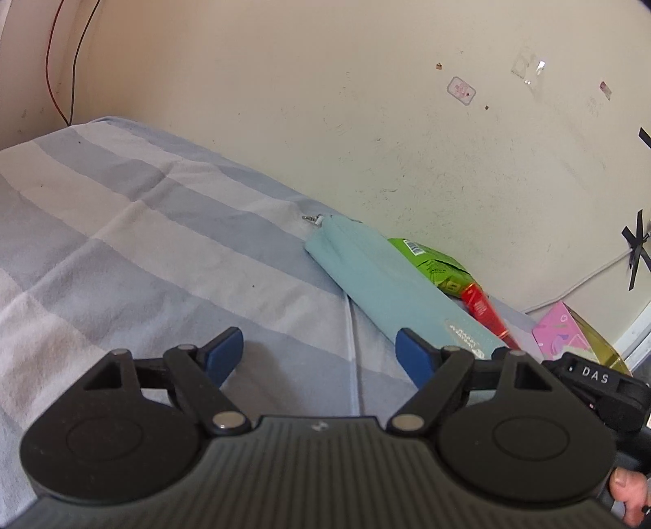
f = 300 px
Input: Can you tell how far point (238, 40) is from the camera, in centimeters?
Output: approximately 27.2 cm
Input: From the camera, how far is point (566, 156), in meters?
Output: approximately 0.295 m
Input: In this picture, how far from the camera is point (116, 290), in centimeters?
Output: approximately 13.8 cm
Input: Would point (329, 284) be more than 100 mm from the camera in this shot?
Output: yep
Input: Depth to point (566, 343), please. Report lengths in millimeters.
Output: approximately 300 mm
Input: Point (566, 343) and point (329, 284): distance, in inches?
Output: approximately 13.8 in
